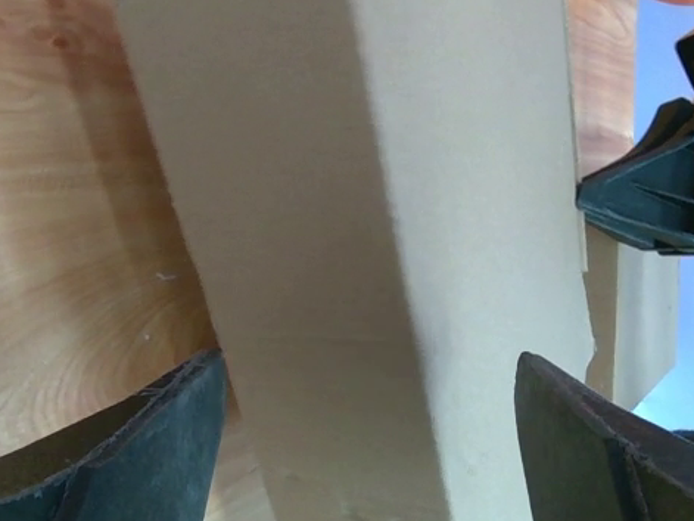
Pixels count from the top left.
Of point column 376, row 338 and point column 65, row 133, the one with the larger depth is point column 65, row 133.
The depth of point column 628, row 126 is 71 cm.
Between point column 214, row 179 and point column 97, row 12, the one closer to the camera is point column 214, row 179.
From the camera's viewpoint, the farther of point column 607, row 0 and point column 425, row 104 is point column 607, row 0.
